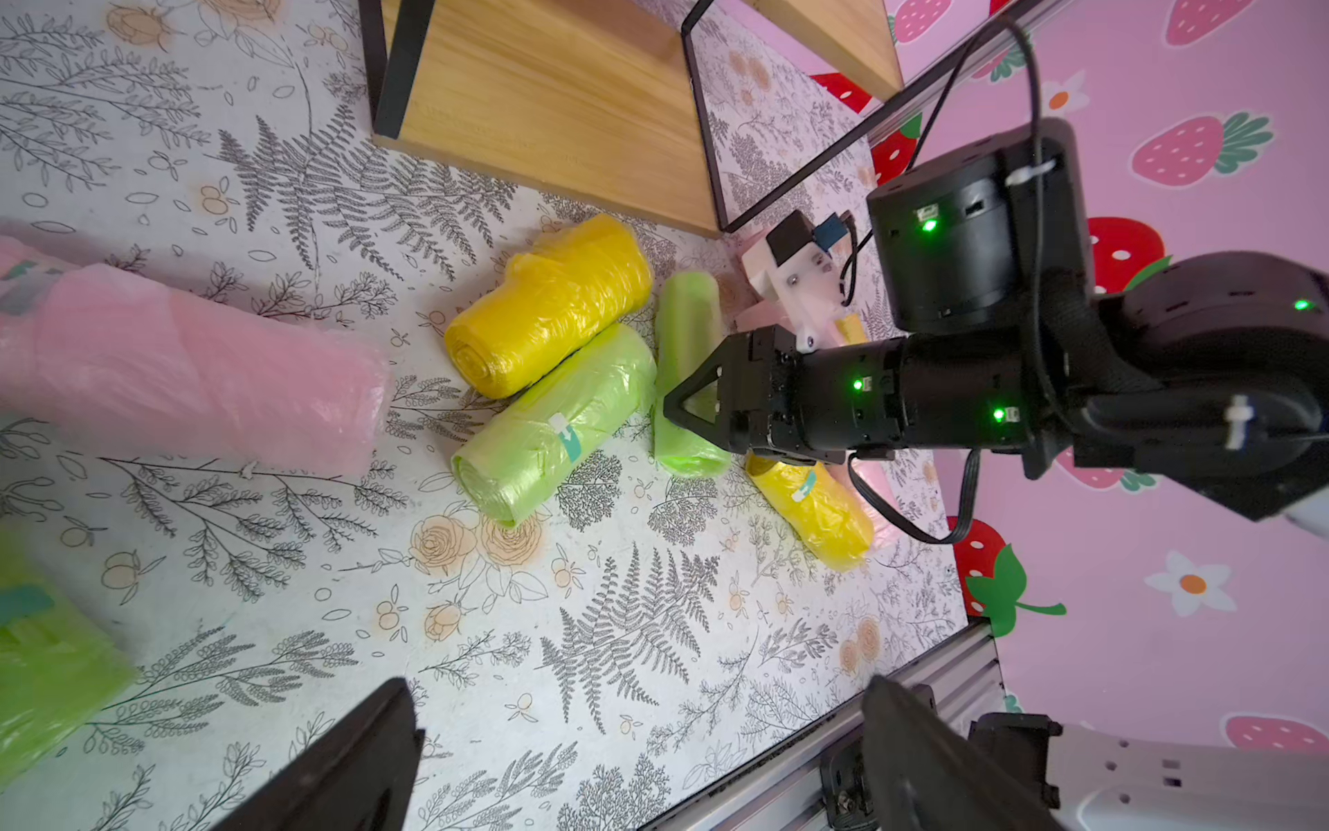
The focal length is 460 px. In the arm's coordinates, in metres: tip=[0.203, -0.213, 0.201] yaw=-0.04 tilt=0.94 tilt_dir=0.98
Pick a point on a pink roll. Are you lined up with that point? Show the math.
Pink roll: pixel (194, 368)
Spot straight below the gripper: (433, 624)
Gap right in the image ~ -0.105 m
Gap up in the image ~ 0.091 m
Image right, in the arm's axes = (cos(yaw), sin(yaw)) = (cos(-0.04), sin(-0.04)) = (0.999, -0.040)
Image up, in the arm's axes = (-sin(yaw), cos(yaw)) = (0.040, 0.999)
Move = gap right * image right + gap up * image up = -0.105 * (0.999, -0.040) + 0.091 * (0.040, 0.999) = (-0.101, 0.095) m
New position = tip + move = (0.203, -0.213) + (-0.101, 0.095) = (0.102, -0.118) m
Length of the move = sqrt((-0.101)**2 + 0.095**2) = 0.139 m
Lined up (within 0.02 m)? 0.139 >= 0.02, so no
